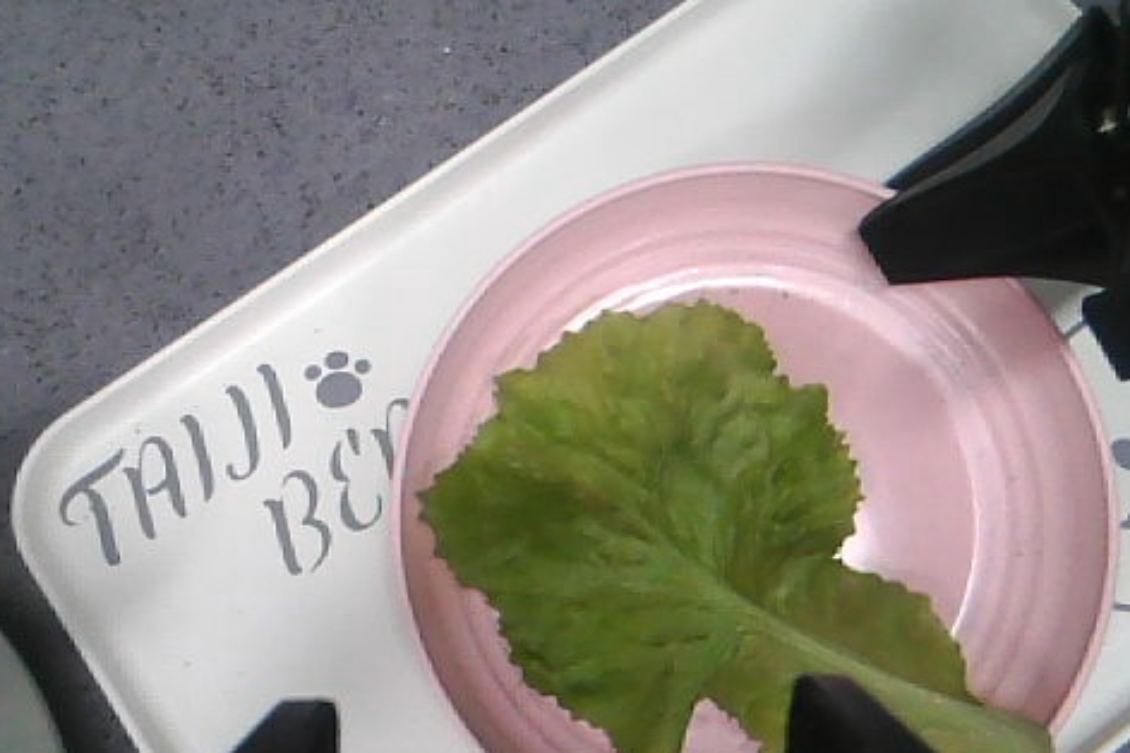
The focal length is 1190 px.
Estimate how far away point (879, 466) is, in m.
0.367
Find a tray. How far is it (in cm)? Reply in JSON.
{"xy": [202, 511], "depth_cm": 37.8}
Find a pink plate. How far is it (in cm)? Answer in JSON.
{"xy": [963, 411], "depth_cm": 36.9}
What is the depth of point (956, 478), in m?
0.364
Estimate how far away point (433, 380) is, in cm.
36.8
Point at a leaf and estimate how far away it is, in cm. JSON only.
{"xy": [656, 495], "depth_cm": 34.7}
